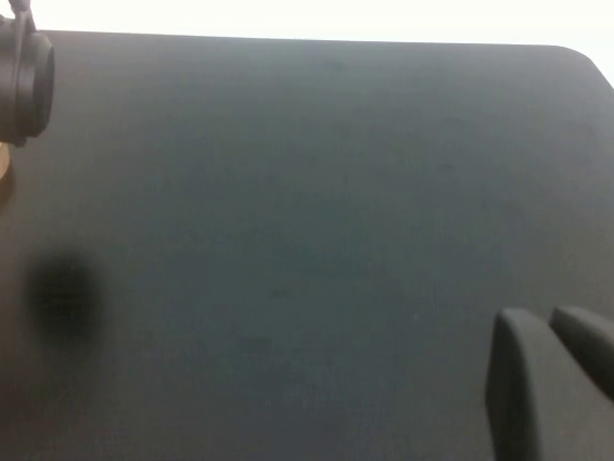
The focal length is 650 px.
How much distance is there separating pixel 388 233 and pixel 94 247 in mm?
185

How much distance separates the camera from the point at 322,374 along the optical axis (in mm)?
337

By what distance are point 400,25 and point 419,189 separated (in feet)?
0.835

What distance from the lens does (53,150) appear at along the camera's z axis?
46.9cm

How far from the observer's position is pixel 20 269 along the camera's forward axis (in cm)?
37.6

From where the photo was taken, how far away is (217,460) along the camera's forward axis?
29.6cm

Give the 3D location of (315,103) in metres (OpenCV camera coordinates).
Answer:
(0.007, -0.107, 0.551)

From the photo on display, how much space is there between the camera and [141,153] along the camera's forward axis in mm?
475

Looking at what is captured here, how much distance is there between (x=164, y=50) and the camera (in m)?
0.601

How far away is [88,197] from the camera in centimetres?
43.0

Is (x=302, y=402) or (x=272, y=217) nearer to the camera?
(x=302, y=402)

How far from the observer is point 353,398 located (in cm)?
32.8

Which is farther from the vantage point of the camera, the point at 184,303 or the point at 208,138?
the point at 208,138

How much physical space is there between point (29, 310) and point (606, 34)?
1.968ft

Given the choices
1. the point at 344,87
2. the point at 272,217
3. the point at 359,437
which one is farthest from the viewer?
the point at 344,87

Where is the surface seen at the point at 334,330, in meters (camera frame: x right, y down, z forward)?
(0.015, 0.055, 0.361)

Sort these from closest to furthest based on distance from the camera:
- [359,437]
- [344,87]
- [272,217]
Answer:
[359,437] → [272,217] → [344,87]

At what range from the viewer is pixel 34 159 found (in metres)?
0.458

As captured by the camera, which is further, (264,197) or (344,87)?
(344,87)

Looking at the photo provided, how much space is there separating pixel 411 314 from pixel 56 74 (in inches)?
14.51

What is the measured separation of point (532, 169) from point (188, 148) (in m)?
0.257

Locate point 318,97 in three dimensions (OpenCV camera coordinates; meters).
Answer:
(0.010, -0.114, 0.559)

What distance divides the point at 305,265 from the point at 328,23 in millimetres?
336
